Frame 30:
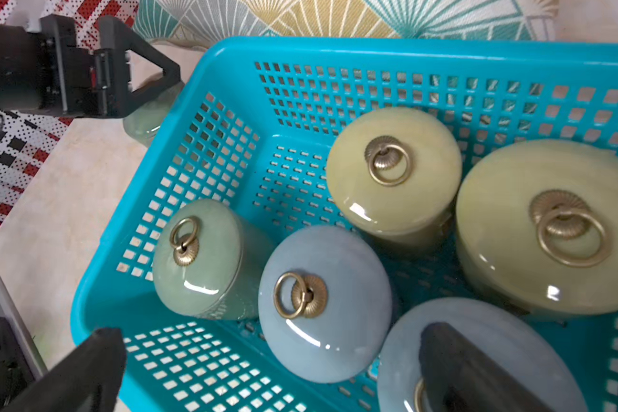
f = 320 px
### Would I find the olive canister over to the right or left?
left

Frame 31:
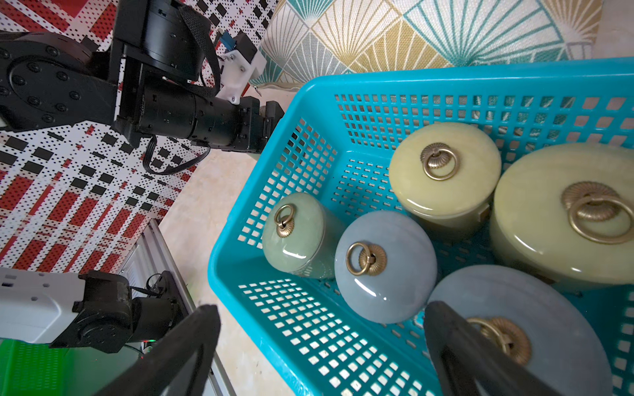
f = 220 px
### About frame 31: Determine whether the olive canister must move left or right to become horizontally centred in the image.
left

